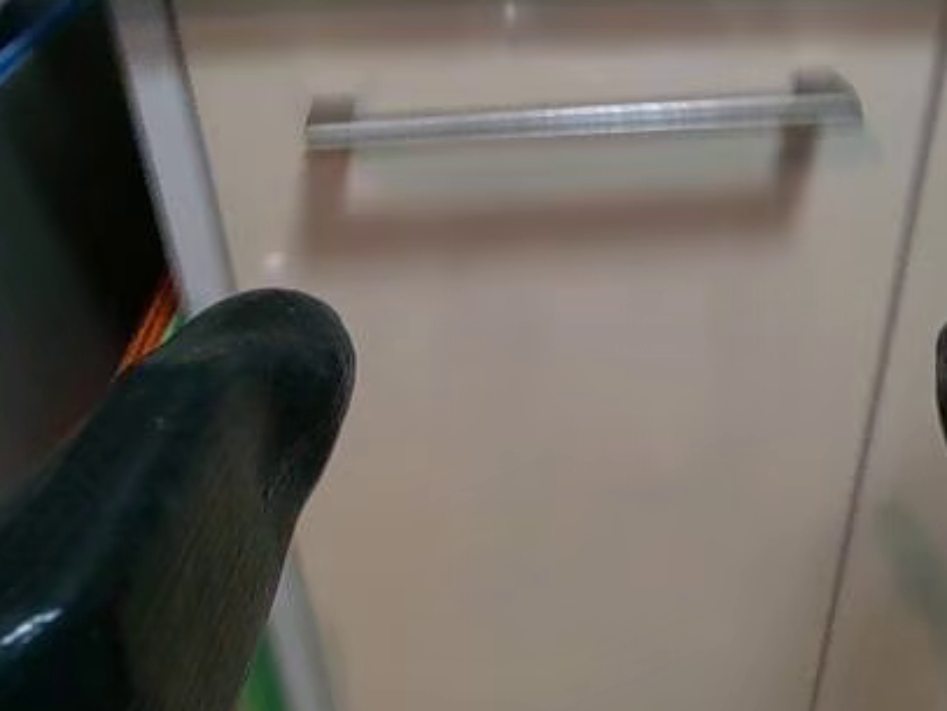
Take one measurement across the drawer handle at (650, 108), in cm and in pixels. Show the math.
True span ≈ 18.0 cm
Edge pixels: (305, 125), (857, 98)
Span in the image = √((857 − 305)² + (125 − 98)²) = 553 px
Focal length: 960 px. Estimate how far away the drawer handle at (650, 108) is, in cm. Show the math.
Depth = focal length × true span ÷ span in the image = 960 × 18.0 ÷ 553 = 31.2 cm
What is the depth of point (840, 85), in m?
0.318
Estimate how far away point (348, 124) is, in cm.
29.4
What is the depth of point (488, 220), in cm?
32.0
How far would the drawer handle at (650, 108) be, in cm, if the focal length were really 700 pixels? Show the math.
Depth = focal length × true span ÷ span in the image = 700 × 18.0 ÷ 553 = 22.8 cm
